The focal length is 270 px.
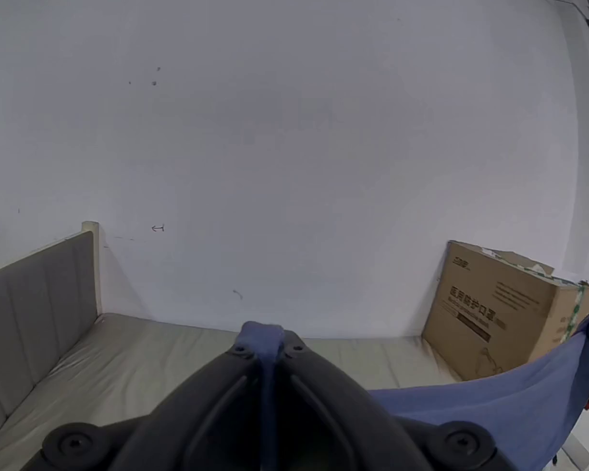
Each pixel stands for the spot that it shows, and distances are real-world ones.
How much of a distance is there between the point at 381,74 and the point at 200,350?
4.110 ft

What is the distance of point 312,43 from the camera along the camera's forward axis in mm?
869

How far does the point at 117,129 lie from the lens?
32.08 inches

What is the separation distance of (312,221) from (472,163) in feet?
2.711

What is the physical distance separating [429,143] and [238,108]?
2.601 feet

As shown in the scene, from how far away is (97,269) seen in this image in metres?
0.884

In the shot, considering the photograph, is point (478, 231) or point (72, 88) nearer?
point (72, 88)

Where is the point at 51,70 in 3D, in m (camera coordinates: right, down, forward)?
(-0.994, -0.685, 0.680)

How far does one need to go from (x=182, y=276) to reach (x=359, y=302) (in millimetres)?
736

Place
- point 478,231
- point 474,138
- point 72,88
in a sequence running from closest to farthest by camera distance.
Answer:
point 72,88, point 474,138, point 478,231

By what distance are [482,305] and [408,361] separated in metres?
0.375

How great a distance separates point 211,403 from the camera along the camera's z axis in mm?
64

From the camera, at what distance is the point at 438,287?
1.202 meters

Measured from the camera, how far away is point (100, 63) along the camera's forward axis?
73.3cm

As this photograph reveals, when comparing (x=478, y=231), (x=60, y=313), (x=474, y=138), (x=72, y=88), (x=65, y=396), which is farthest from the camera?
(x=478, y=231)

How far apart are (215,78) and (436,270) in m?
1.241

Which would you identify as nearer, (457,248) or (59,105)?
(59,105)

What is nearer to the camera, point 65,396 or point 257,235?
point 65,396

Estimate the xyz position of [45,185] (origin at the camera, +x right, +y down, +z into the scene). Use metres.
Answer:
(-1.012, -0.194, 0.791)

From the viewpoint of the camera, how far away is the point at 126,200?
2.887ft

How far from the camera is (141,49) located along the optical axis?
2.483ft

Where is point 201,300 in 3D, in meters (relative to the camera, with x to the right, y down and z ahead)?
(-0.360, 0.260, 1.014)

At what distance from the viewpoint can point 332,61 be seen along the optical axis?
0.897 meters
